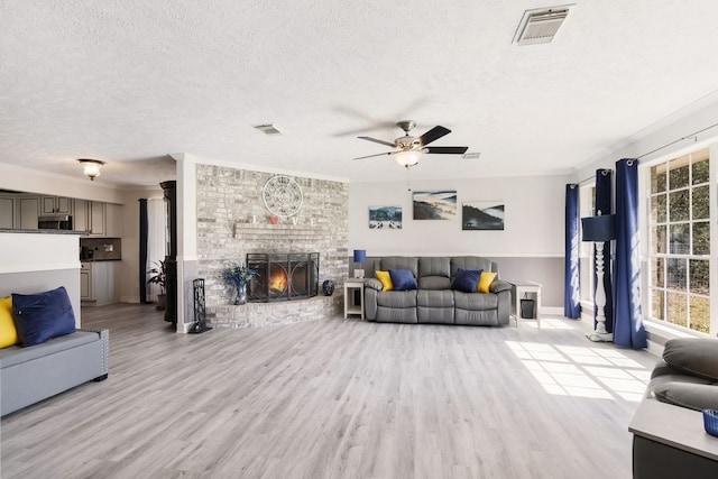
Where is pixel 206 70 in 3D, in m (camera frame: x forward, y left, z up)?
(2.51, 1.12, 1.25)

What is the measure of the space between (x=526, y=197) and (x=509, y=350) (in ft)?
10.9

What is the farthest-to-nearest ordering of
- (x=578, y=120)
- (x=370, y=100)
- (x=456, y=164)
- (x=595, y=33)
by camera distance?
(x=456, y=164) > (x=578, y=120) > (x=370, y=100) > (x=595, y=33)

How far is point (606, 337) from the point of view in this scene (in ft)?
14.3

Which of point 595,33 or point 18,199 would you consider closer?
point 595,33

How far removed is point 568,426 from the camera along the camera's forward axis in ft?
7.62

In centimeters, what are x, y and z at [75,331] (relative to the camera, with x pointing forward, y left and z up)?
(314, 261, -85)

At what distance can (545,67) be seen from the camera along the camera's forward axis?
2.49 meters

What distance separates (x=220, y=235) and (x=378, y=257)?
116 inches

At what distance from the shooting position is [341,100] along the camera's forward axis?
3.05 m

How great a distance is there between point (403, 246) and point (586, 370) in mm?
3829

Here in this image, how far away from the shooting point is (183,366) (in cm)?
353

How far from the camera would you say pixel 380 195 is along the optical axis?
6836 millimetres

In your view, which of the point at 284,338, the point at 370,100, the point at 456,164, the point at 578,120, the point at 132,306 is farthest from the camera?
the point at 132,306

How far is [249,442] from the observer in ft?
7.07

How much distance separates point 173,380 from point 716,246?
5.22 metres

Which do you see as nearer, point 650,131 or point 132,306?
point 650,131

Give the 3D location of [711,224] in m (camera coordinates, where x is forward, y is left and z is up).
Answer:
(3.25, -3.36, 0.14)

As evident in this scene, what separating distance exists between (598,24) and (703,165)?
8.27 ft

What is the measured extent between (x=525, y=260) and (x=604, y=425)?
4.25 m

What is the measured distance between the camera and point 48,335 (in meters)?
2.85

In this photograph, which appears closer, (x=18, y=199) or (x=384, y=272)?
(x=384, y=272)

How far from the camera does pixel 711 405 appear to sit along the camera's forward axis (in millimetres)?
1389
